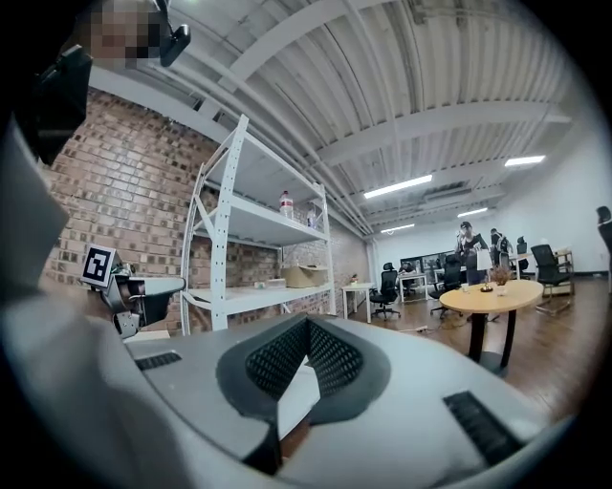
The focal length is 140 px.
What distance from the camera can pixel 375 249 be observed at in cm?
538.0

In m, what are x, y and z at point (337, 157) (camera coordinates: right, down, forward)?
(0.448, -1.215, 1.898)

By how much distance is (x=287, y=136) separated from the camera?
168.9 centimetres

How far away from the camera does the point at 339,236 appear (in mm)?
3444

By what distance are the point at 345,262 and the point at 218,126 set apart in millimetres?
3486

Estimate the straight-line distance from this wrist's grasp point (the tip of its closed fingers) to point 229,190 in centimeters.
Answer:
60.2

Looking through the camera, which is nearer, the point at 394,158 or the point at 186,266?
the point at 186,266

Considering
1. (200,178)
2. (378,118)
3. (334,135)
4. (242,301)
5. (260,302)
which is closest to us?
(242,301)

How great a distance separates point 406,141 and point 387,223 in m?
3.55

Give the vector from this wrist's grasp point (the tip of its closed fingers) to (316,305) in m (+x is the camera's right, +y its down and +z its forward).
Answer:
(0.173, 0.937, 1.996)

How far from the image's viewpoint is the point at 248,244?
4.150 ft

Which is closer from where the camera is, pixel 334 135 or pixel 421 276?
pixel 334 135

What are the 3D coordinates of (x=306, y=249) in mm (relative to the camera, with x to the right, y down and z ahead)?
(5, 133, 2126)

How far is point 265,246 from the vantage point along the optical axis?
56.46 inches

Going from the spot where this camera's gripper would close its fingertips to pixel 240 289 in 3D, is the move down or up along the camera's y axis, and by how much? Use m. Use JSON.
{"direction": "down", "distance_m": 0.278}

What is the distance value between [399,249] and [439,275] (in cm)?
169.4

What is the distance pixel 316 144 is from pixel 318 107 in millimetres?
648

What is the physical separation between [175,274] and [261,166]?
953 millimetres

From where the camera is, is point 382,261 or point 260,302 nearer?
point 260,302

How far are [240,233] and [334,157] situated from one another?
1.72m

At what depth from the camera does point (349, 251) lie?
12.735 feet

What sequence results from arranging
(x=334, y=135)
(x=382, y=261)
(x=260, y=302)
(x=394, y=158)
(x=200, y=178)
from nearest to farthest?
(x=260, y=302) < (x=200, y=178) < (x=334, y=135) < (x=394, y=158) < (x=382, y=261)

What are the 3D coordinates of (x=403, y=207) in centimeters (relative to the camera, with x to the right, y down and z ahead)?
(283.9, -97.1, 371.9)

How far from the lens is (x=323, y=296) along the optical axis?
2311 millimetres

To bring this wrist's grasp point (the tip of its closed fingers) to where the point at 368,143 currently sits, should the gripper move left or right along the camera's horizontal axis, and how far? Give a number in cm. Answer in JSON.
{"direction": "right", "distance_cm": 84.7}

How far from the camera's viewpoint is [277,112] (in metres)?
1.11

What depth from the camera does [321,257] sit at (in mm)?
2485
